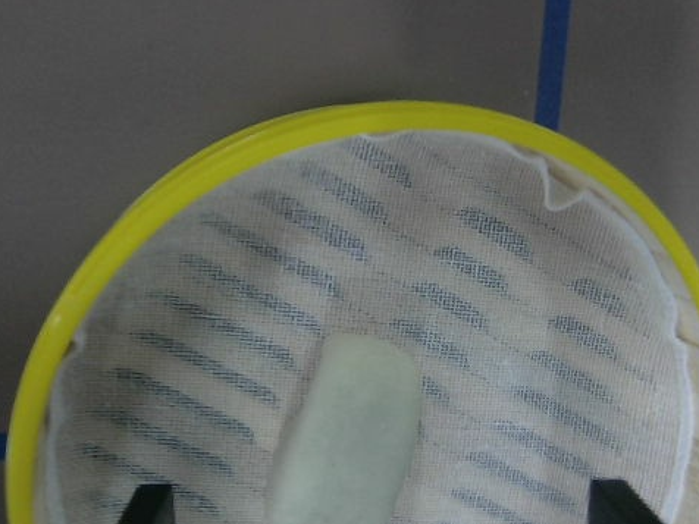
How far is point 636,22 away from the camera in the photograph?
0.257 m

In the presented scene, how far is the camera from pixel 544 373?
0.247m

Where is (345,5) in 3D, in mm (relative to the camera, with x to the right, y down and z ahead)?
(-1, -88, 232)

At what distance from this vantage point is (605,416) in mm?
244

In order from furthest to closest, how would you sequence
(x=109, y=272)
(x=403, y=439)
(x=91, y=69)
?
1. (x=403, y=439)
2. (x=91, y=69)
3. (x=109, y=272)

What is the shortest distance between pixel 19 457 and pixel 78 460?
3.3 cm

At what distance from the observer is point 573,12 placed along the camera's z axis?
25.0 centimetres

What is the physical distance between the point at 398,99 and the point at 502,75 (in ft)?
0.132

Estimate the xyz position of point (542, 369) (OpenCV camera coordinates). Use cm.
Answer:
(6.9, 3.8, 24.7)

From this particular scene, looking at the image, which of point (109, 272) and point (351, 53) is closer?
point (109, 272)

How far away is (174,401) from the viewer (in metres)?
0.226

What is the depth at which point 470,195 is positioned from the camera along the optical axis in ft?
0.751

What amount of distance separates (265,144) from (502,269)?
0.318ft

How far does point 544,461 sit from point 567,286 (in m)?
0.066

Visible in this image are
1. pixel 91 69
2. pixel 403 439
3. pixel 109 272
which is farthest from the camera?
pixel 403 439

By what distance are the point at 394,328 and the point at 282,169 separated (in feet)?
0.222

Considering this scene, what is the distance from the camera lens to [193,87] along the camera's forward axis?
22.6 centimetres

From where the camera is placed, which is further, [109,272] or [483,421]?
[483,421]

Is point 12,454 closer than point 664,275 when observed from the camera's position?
Yes

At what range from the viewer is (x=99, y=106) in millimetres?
221

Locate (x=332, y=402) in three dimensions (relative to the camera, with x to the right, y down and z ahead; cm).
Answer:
(-0.6, 4.8, 23.2)

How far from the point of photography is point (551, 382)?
0.247 meters

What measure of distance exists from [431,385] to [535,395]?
0.039m
